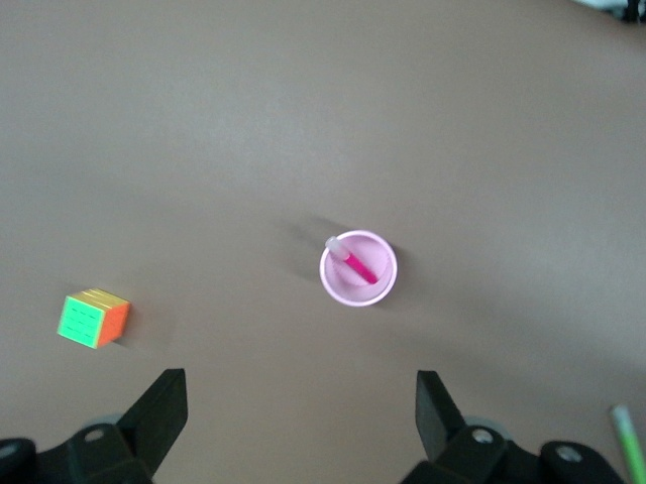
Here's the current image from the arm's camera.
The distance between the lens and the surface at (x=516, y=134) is 51cm.
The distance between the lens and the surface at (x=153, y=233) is 59cm.
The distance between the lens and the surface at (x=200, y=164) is 57cm.
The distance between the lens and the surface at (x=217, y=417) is 60cm.
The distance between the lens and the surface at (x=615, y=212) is 51cm.
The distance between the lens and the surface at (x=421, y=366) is 56cm.
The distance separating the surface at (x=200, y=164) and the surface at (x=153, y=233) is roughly 13cm.
